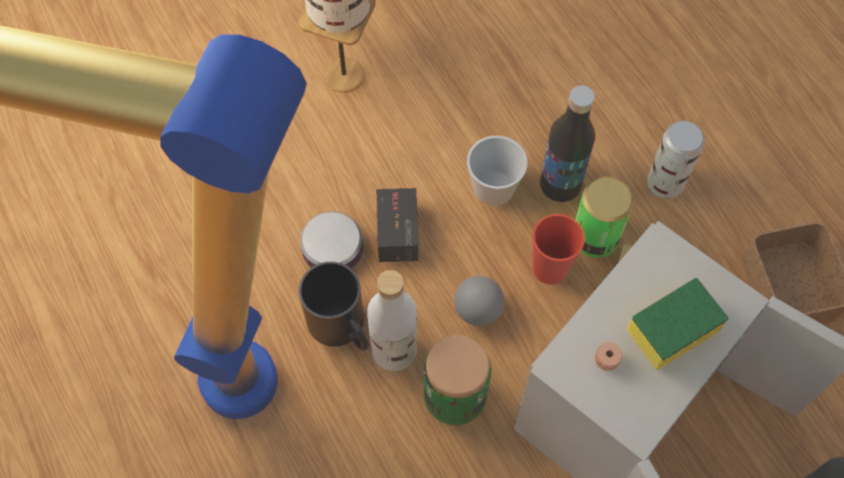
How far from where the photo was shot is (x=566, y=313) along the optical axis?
4.949 ft

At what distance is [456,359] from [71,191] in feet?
2.056

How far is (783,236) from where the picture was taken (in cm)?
151.7

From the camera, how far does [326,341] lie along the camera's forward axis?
4.824 ft

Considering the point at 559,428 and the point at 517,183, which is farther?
the point at 517,183

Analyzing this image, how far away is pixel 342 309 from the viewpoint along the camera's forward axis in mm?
1506

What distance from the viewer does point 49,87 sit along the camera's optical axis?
0.803 meters

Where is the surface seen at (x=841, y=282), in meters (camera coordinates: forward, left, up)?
(1.481, -0.556, -0.057)

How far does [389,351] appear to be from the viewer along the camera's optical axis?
1.402m

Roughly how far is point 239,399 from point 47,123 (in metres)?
0.531

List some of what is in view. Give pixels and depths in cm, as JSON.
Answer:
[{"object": "box", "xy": [397, 225], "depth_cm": 150.7}, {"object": "can", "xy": [675, 159], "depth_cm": 147.9}]

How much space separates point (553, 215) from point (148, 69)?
770mm

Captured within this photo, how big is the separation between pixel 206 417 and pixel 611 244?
0.582 metres

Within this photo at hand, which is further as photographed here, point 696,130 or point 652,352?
point 696,130

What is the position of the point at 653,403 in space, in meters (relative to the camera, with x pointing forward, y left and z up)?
(1.212, -0.251, -0.178)

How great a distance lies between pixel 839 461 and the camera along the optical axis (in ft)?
4.139

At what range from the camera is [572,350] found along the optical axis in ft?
4.060

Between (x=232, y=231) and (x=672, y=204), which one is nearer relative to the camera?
(x=232, y=231)
